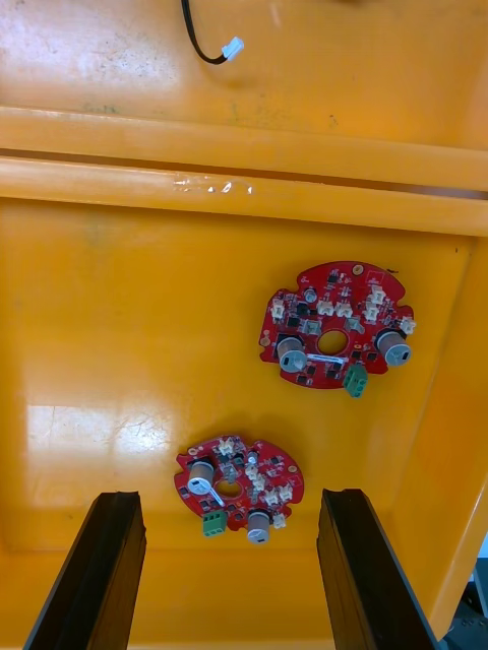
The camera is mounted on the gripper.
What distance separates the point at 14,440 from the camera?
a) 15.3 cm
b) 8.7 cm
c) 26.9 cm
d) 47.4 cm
c) 26.9 cm
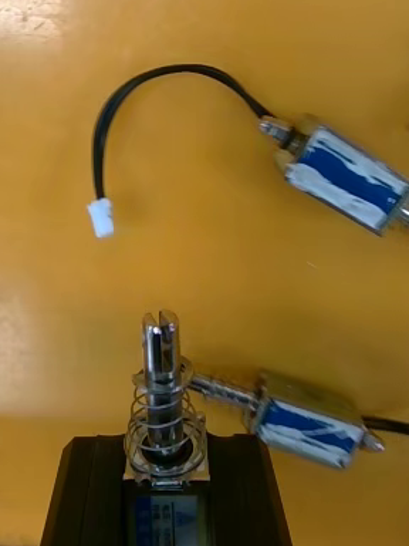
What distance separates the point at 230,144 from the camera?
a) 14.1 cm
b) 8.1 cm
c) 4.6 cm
a) 14.1 cm
